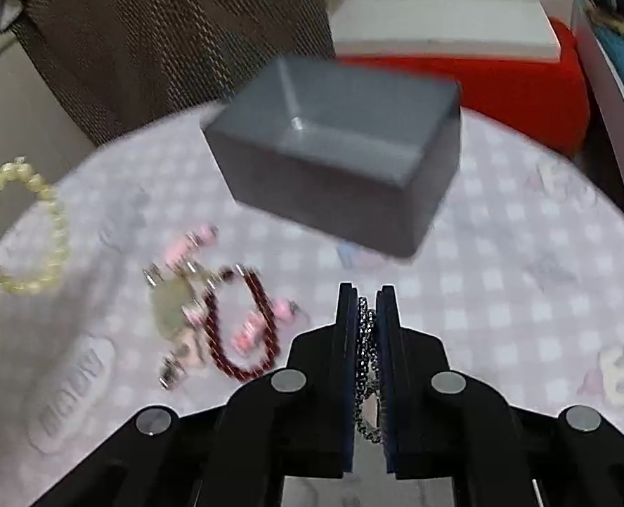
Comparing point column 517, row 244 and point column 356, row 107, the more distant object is point column 356, row 107.
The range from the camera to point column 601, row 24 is 0.831 metres.
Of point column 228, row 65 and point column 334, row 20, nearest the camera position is point column 228, row 65.
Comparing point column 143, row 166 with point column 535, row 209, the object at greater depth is point column 143, row 166.
